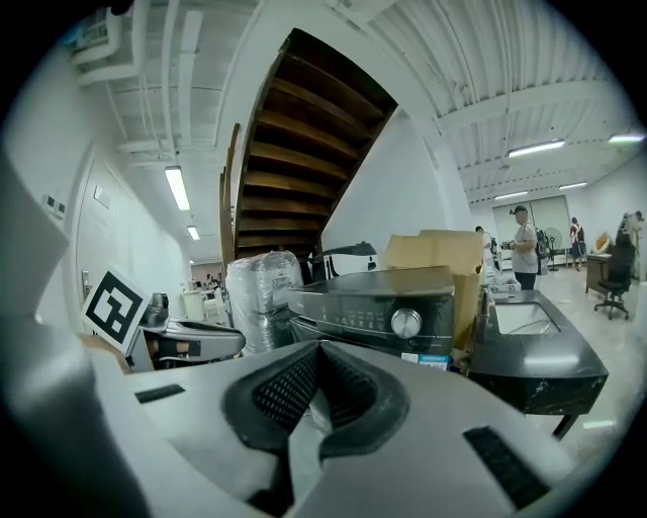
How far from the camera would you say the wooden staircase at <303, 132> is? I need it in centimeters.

about 108.3cm

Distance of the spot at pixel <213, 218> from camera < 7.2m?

yes

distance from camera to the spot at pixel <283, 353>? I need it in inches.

about 3.4in

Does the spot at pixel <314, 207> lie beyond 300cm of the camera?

no

